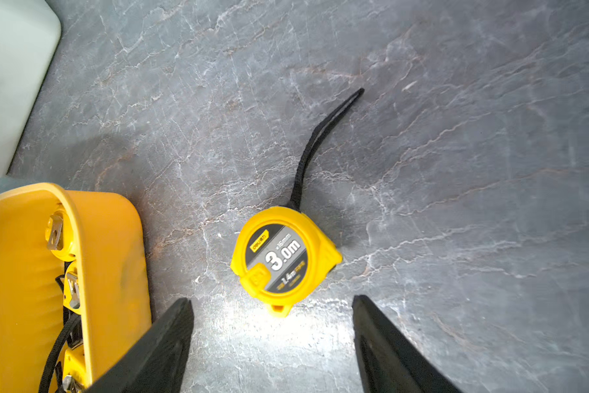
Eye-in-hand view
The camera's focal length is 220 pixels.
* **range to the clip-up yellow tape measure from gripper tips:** 2 in
